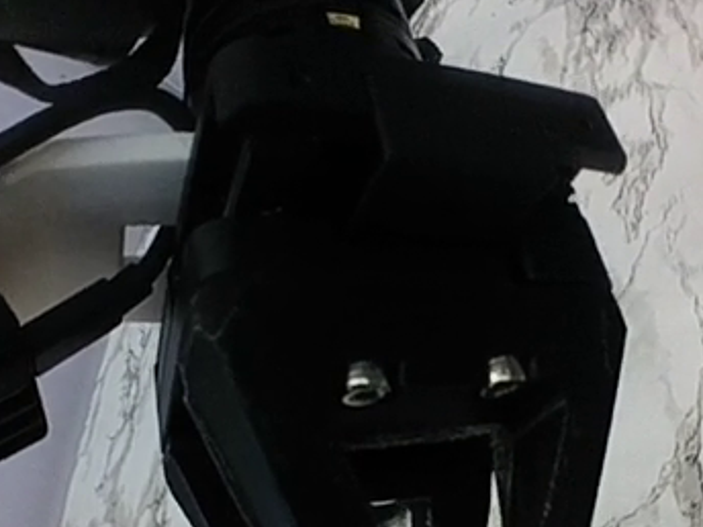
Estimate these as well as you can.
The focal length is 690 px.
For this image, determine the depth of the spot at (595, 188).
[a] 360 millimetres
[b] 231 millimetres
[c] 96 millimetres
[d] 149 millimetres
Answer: [a]
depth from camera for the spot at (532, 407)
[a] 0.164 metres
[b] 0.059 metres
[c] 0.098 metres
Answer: [c]
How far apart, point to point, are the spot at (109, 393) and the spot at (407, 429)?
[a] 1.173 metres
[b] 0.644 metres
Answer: [b]
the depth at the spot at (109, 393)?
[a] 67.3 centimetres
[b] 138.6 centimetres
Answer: [a]
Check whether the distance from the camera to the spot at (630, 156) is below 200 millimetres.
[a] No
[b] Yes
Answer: [a]
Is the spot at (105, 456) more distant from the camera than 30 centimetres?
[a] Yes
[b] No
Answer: [a]
